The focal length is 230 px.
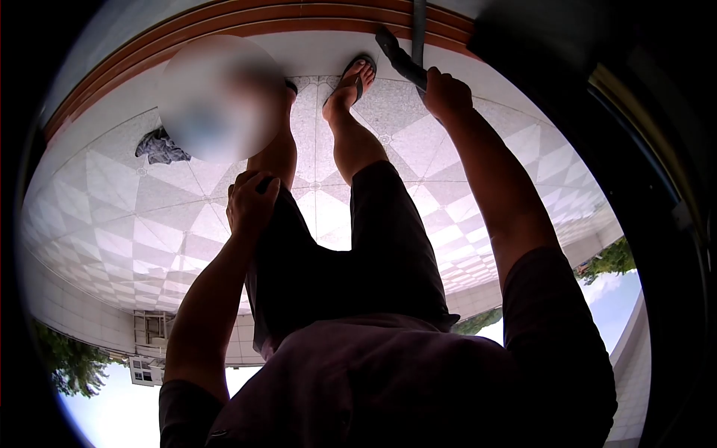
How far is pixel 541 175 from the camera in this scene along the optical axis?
5.002ft

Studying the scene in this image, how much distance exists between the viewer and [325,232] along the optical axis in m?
1.594

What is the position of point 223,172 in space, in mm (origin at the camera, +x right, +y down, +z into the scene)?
(-685, -280, 866)

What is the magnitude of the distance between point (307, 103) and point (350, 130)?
0.979 ft

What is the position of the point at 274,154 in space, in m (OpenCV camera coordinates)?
(-0.236, -0.191, 0.494)

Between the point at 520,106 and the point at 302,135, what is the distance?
3.298 feet

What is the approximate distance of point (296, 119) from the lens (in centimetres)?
76.1

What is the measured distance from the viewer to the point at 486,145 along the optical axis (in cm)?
29.1

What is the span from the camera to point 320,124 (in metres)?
0.810

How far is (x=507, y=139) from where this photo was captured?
1124 millimetres

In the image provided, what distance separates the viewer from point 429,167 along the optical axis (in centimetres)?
116.8

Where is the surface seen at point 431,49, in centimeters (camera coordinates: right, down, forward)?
(20.6, -64.6, 59.6)

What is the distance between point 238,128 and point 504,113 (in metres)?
1.252

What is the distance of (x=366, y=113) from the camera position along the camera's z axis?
822 millimetres

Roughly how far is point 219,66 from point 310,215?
3.296 ft

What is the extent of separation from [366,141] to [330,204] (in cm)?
78.9

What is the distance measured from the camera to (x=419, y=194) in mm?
1450

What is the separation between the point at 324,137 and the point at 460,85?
653 mm
